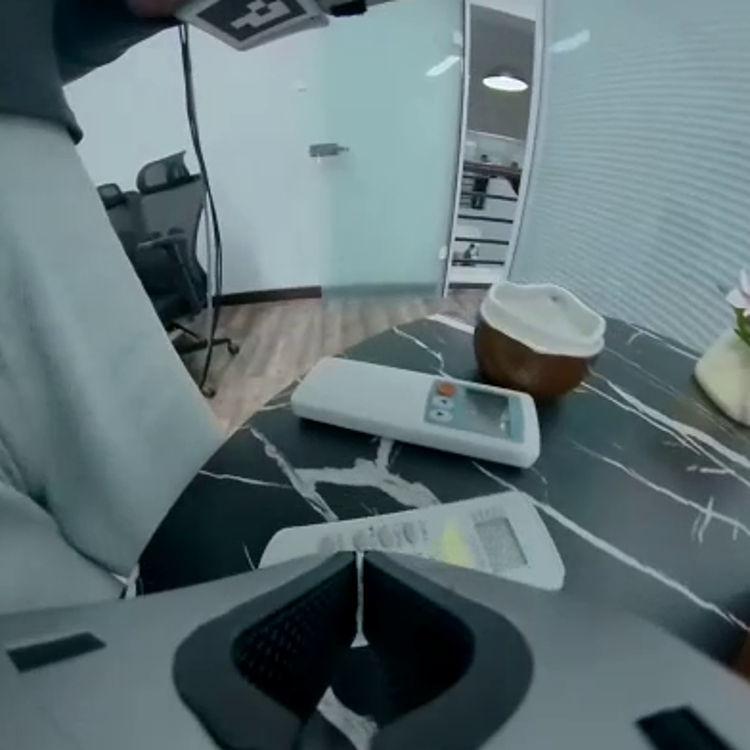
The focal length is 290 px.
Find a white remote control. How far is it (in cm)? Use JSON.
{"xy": [425, 410], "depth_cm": 18.0}
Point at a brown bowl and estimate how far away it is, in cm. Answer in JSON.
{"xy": [507, 362], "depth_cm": 19.0}
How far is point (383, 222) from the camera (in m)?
1.673
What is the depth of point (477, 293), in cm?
218.7
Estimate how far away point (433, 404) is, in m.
0.183
